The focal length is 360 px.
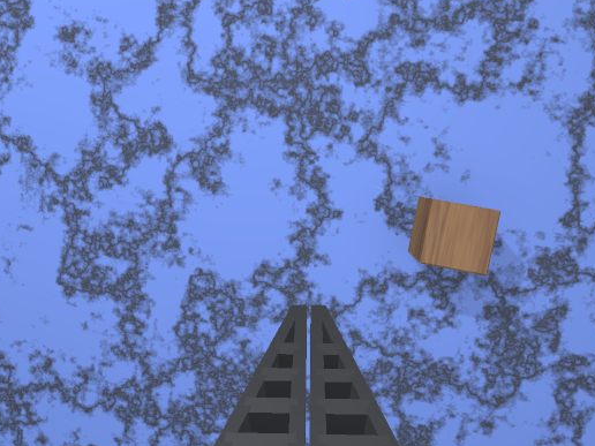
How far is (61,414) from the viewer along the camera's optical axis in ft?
0.862

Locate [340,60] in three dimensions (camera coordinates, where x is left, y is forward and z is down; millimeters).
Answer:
(-26, 214, -99)

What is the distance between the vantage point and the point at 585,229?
210mm

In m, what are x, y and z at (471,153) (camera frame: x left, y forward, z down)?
(-0.104, 0.212, -0.042)

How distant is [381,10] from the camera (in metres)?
0.208

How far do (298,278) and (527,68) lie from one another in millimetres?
186

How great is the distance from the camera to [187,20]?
0.221 m

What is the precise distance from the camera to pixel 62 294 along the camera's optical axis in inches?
9.91

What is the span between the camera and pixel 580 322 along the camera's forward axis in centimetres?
21.7

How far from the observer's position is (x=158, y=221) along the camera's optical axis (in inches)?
9.38

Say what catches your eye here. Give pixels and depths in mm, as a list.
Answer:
- block (453, 235): 185 mm

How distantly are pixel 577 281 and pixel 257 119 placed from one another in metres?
0.217

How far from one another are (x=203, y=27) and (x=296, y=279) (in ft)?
0.556

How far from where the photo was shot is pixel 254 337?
24.0cm
